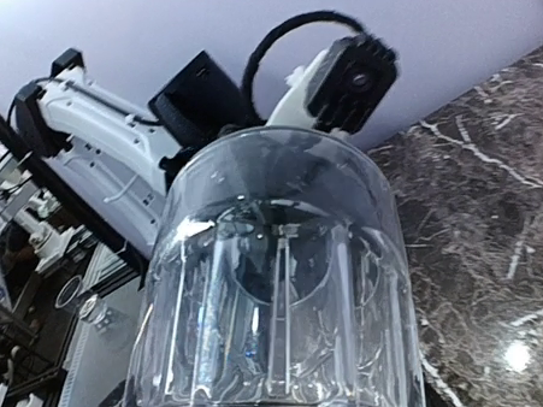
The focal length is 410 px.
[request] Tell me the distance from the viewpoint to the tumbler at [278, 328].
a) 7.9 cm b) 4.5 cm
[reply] a)
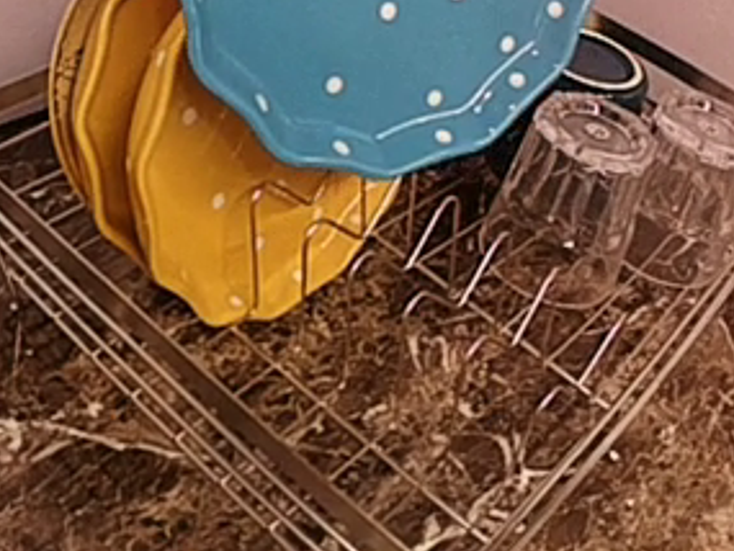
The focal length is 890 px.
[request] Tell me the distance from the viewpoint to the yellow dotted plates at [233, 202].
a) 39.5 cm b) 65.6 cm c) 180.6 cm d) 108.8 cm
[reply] a)
